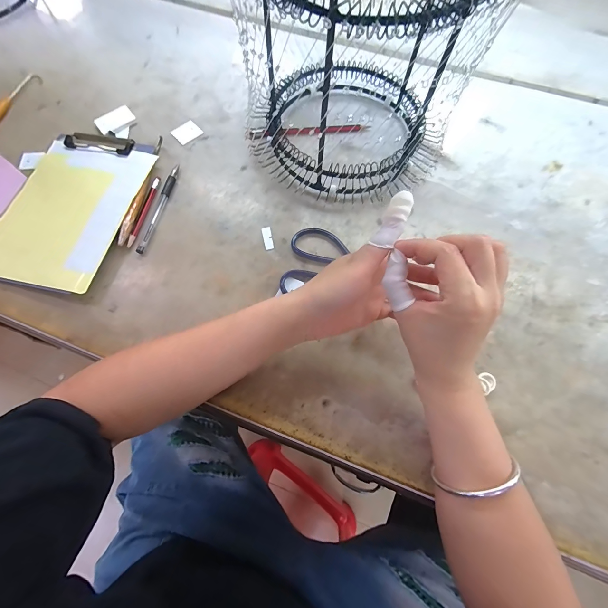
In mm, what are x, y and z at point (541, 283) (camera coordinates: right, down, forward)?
(273, -23, 342)

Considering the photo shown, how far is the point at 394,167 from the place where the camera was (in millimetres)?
365

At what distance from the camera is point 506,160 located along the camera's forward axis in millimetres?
409

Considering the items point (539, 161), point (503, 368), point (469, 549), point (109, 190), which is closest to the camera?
point (469, 549)

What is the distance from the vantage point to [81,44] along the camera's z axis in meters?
0.50

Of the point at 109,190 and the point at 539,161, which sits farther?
the point at 539,161

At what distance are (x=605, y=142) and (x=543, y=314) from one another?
29.7cm

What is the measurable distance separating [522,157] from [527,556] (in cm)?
45.5

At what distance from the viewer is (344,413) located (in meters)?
0.29

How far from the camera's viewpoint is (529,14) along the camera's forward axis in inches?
19.65

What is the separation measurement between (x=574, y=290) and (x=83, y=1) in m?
0.93

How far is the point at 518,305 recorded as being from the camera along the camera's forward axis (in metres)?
0.33

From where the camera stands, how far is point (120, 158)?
0.39m

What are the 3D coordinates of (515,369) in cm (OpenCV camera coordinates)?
(21.8, 6.7, 30.6)

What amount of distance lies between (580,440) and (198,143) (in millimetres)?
562

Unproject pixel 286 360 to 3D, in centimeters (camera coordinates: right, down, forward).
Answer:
(-1.8, 5.9, 30.8)

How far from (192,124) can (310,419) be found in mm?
430

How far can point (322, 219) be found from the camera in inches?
14.69

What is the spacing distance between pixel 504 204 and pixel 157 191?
44.2cm

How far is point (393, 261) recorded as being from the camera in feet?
0.77

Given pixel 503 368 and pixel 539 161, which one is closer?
pixel 503 368

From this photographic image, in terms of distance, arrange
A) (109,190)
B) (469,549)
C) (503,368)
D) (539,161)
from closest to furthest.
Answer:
(469,549) → (503,368) → (109,190) → (539,161)
